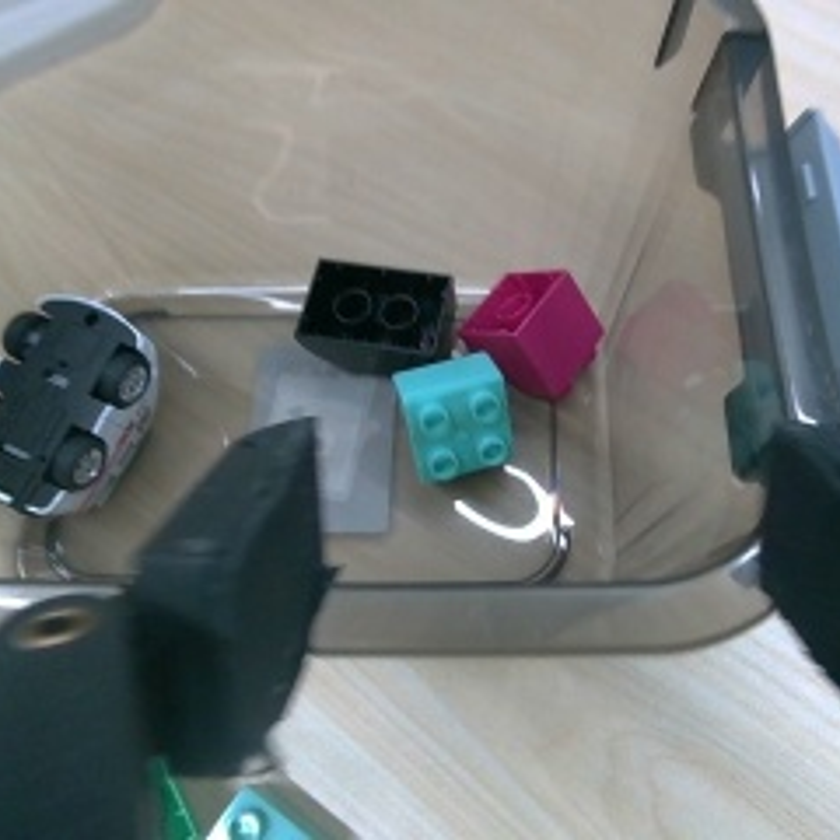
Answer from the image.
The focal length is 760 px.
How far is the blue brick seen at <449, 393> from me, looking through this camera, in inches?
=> 9.3 in
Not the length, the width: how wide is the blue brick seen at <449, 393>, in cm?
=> 3.0 cm
